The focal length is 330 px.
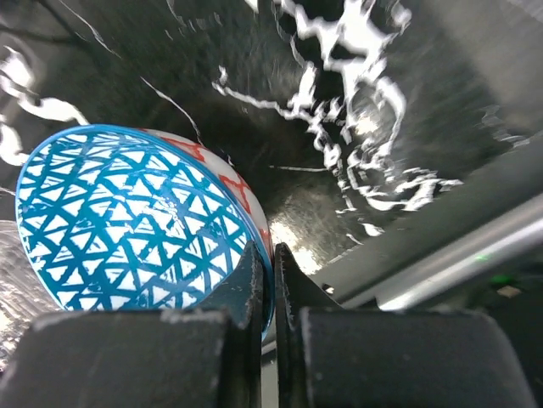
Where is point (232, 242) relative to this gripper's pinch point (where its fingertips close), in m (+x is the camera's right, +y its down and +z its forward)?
(-0.019, -0.002, 0.013)

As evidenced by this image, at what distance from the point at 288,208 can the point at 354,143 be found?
52mm

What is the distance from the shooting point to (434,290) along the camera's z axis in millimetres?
201

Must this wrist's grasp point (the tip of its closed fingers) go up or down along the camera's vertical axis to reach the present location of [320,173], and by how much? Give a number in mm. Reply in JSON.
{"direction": "up", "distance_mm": 38}

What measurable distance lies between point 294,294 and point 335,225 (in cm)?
11.1

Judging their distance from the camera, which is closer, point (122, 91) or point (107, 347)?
point (107, 347)

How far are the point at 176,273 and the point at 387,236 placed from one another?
121 millimetres

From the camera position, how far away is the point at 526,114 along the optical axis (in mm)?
157

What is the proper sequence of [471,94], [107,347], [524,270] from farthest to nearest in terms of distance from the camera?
1. [524,270]
2. [471,94]
3. [107,347]

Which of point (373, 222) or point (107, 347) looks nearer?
point (107, 347)

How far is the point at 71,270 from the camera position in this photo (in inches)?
6.21

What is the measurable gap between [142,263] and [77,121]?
9.3 centimetres

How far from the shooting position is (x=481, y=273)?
0.625 feet

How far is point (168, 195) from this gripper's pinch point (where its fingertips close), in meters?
0.058

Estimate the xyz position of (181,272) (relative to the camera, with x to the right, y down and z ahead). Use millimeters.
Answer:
(-50, 34, 175)

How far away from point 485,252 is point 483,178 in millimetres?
45

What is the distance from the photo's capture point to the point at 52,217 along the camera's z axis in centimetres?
14.8

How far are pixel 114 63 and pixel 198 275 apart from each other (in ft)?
0.398

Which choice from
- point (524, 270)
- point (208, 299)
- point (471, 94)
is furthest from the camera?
point (524, 270)

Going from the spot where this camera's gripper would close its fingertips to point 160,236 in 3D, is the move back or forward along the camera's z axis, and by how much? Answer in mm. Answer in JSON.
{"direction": "forward", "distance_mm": 24}

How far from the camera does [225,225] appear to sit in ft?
0.530

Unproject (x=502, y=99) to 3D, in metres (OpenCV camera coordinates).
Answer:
(0.108, -0.052, 0.156)

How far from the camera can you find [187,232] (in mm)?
171

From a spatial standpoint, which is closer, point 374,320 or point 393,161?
point 374,320

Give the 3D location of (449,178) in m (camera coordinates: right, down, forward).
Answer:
(0.092, -0.016, 0.174)

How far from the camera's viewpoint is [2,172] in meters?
0.212

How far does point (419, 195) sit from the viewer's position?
0.591ft
